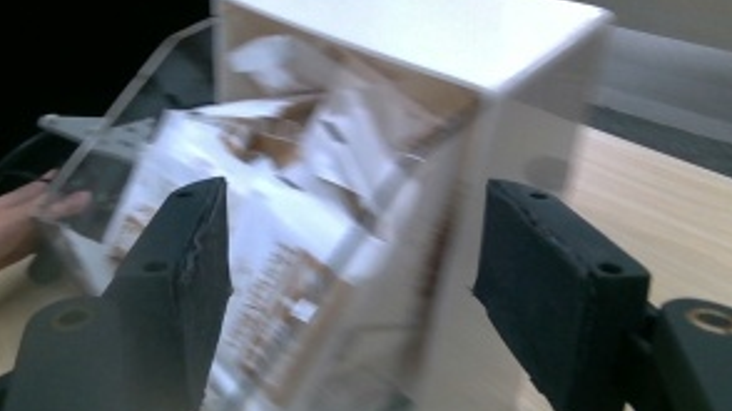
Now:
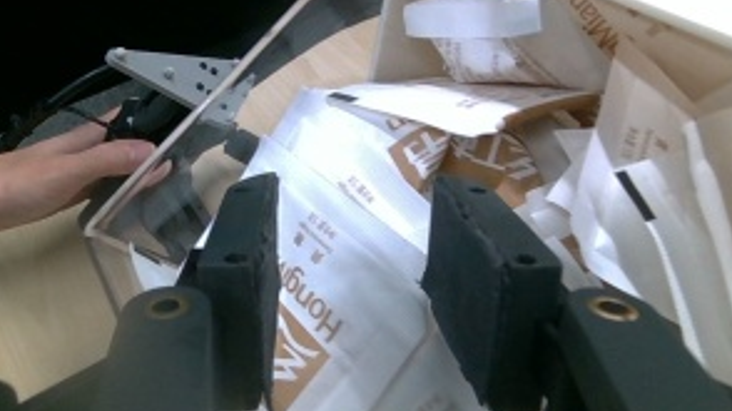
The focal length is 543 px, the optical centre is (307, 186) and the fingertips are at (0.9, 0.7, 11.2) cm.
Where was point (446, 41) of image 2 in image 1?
[256, 72]
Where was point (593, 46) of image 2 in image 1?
[329, 60]
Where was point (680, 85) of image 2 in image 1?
[381, 77]
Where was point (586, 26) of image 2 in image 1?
[324, 51]
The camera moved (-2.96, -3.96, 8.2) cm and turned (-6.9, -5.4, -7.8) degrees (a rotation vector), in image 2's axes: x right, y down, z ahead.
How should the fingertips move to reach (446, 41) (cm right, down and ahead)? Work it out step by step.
Match in image 1: (256, 72)
Lens distortion: small
Corrected for the turn = (256, 72) rotated by (6.9, 5.4, 7.8) degrees = (327, 0)
Disparity in x = 327 - 446 = -119 px
Pixels from centre = 327 - 307 = 20 px
Depth = (focal length × move right - pixels from centre × move ahead) / disparity = (543 × (-2.96) - 20 × 8.2) / (-119) = (-1607.28 - 164) / (-119) = -1771.28 / (-119) = 14.9 cm
Right of the camera = (x - centre x) × depth / focal length = (446 - 307) × 14.9 / 543 = 3.8 cm
Down from the camera = (y - centre y) × depth / focal length = (41 - 186) × 14.9 / 543 = -4.0 cm
From the fingertips = (right, down, depth) - fingertips = (3.8, -4.0, 14.9) - (0.9, 0.7, 11.2) = (2.9, -4.7, 3.7) cm
Between the fingers? no
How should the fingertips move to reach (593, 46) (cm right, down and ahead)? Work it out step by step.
Match in image 1: (329, 60)
Lens distortion: small
Corrected for the turn = (329, 60) rotated by (6.9, 5.4, 7.8) degrees = (405, -5)
Disparity in x = 405 - 593 = -188 px
Pixels from centre = 405 - 307 = 98 px
Depth = (focal length × move right - pixels from centre × move ahead) / disparity = (543 × (-2.96) - 98 × 8.2) / (-188) = (-1607.28 - 803.6) / (-188) = -2410.88 / (-188) = 12.8 cm
Right of the camera = (x - centre x) × depth / focal length = (593 - 307) × 12.8 / 543 = 6.7 cm
Down from the camera = (y - centre y) × depth / focal length = (46 - 186) × 12.8 / 543 = -3.3 cm
From the fingertips = (right, down, depth) - fingertips = (6.7, -3.3, 12.8) - (0.9, 0.7, 11.2) = (5.8, -4.0, 1.6) cm
Between the fingers? no
